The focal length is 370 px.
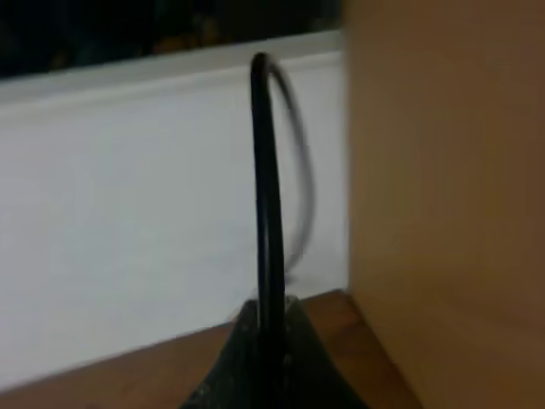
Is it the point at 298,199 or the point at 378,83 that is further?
the point at 298,199

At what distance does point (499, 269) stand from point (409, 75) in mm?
166

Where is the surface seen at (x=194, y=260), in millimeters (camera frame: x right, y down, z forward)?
(-102, 74, 482)

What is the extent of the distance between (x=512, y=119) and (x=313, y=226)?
0.317 meters

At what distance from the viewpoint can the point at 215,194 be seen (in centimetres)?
44.6

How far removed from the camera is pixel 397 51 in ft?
1.031

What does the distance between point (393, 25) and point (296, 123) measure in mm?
153

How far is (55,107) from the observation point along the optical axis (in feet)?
1.145

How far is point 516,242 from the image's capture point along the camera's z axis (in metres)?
0.243

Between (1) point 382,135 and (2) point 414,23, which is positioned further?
(1) point 382,135

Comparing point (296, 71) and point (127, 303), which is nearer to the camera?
point (296, 71)

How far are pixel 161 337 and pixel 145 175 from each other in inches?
10.17

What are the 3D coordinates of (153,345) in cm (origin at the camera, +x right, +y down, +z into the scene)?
(-17.5, 20.9, 53.8)

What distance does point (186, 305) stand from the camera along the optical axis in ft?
1.690

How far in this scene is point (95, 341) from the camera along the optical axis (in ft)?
1.621

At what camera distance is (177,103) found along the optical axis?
0.381 metres

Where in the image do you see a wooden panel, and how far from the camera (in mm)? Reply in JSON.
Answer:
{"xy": [483, 170], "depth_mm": 256}

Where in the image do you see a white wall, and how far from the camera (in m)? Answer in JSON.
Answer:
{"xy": [108, 216], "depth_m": 0.415}

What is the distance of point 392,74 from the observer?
33.0cm
